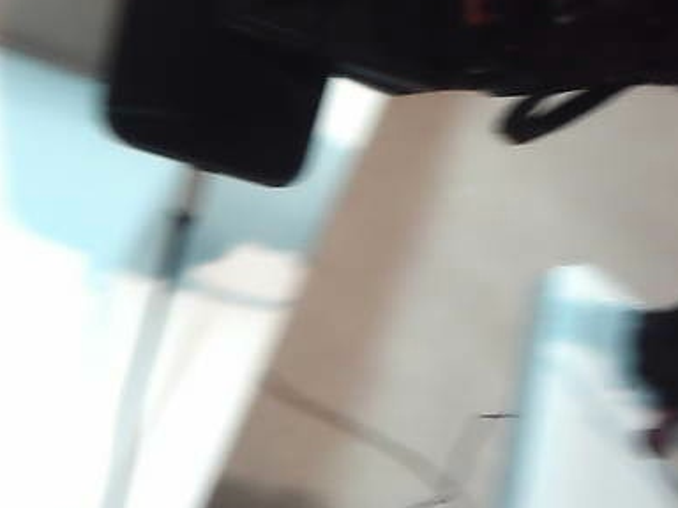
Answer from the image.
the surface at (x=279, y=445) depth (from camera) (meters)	1.25
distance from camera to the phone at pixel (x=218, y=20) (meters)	0.28
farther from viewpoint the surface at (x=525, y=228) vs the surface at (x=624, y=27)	surface at (x=525, y=228)
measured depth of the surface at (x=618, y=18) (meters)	0.28
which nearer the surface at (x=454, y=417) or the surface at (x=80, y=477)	surface at (x=80, y=477)
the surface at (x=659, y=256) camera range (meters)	2.17
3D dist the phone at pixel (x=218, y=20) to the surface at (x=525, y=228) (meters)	1.68
